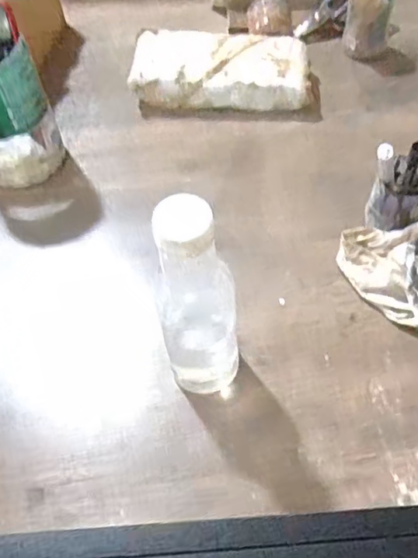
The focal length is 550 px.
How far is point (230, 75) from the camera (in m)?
0.723
